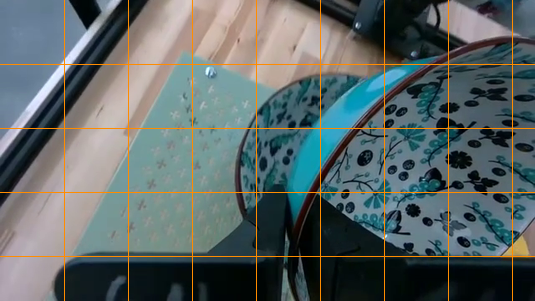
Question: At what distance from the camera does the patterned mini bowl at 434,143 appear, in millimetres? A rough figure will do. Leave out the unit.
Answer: 143

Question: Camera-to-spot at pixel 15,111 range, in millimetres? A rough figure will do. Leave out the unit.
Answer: 988

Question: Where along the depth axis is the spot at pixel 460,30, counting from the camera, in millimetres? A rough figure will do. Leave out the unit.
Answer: 515

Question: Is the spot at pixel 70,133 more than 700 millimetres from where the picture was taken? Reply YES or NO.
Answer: NO

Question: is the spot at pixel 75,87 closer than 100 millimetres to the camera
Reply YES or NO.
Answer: NO

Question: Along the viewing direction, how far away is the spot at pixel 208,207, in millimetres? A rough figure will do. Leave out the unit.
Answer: 195

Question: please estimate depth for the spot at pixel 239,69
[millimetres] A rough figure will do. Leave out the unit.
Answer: 404

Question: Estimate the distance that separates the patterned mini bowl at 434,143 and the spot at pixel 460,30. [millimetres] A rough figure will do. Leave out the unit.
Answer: 519

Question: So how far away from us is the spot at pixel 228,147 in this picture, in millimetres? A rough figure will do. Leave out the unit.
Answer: 214

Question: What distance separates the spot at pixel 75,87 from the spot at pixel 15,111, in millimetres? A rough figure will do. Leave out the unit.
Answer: 966

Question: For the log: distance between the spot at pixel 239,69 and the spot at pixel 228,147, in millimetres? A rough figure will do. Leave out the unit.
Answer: 225

